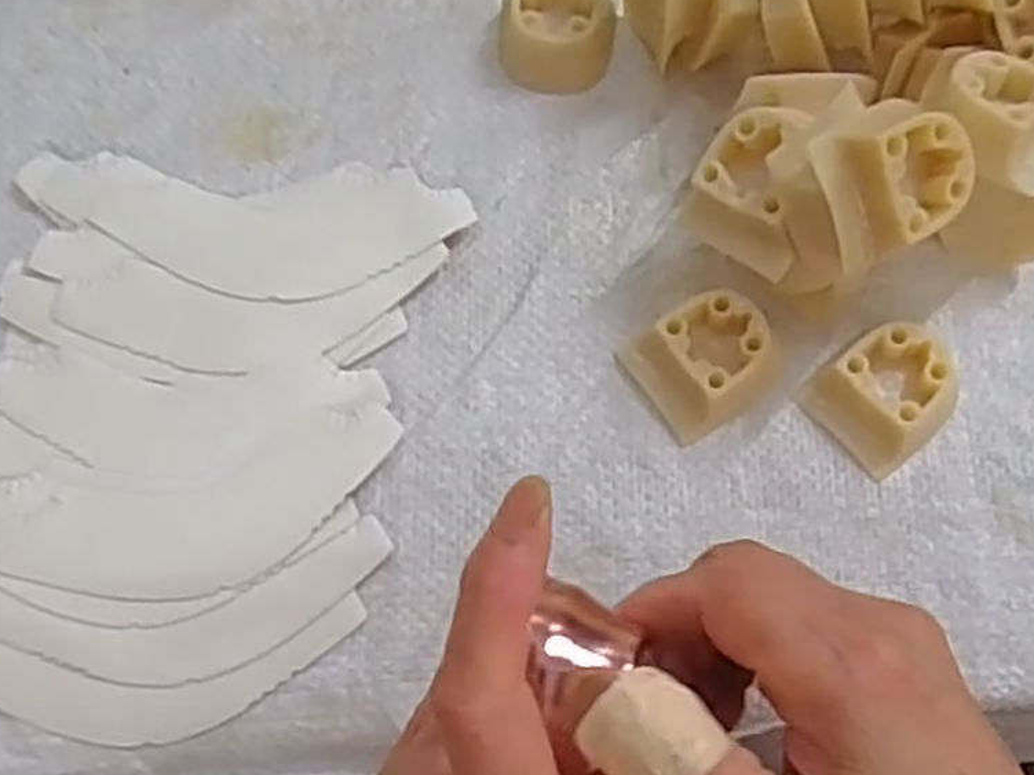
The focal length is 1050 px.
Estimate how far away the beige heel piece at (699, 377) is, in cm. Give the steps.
Edges: (648, 403), (765, 316)
Physical span ≈ 4.5 cm
Apparent span = √((765 − 648)² + (403 − 316)²) = 146 px
Distance from the camera = focal length × physical span / apparent span = 1050 × 4.5 / 146 = 32.4 cm
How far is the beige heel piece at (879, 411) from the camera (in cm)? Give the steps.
Edges: (835, 441), (938, 339)
Physical span ≈ 4.4 cm
Apparent span = √((938 − 835)² + (441 − 339)²) = 145 px
Distance from the camera = focal length × physical span / apparent span = 1050 × 4.4 / 145 = 31.9 cm
